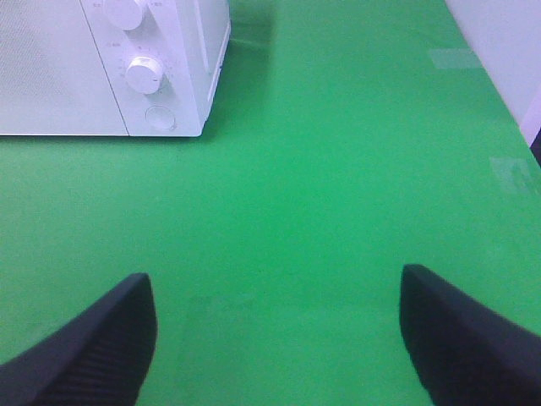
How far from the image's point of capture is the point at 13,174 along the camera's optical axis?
492mm

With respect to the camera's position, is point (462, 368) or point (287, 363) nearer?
point (462, 368)

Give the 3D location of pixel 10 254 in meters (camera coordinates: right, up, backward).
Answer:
(-0.255, -0.066, -0.418)

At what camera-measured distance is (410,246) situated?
0.432 meters

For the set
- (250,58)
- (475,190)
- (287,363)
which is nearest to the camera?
(287,363)

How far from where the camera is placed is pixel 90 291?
392 millimetres

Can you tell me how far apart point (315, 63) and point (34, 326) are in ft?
1.677

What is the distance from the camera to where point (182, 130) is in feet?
1.688

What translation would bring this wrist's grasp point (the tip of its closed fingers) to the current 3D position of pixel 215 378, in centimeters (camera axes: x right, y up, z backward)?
(-4.4, -12.2, -22.1)

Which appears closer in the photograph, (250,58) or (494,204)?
(494,204)

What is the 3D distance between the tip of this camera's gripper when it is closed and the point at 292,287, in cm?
28.4

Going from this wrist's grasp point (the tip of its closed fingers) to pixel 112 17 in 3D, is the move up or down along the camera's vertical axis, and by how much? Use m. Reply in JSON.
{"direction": "up", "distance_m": 0.191}

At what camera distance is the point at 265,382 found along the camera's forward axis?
13.36 inches

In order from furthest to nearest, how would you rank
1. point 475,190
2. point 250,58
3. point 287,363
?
point 250,58 → point 475,190 → point 287,363

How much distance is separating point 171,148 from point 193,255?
16.5 centimetres

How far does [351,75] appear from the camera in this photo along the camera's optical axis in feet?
2.114

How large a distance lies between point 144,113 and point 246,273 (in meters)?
0.231

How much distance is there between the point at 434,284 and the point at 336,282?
0.974 ft

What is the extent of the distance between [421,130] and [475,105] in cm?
10.7

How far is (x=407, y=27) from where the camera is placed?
2.453 ft

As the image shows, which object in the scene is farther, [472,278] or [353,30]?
[353,30]

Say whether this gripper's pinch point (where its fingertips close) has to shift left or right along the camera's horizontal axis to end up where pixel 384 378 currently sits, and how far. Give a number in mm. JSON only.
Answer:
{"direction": "right", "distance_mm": 91}

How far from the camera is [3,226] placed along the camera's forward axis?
44.1 cm

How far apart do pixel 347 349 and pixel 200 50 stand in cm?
36.0

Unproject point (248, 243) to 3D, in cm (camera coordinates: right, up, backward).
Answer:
(-2.3, -5.7, -43.0)

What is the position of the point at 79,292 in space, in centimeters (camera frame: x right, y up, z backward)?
(-17.5, -9.6, -39.1)

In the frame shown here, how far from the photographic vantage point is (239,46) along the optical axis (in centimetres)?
69.8
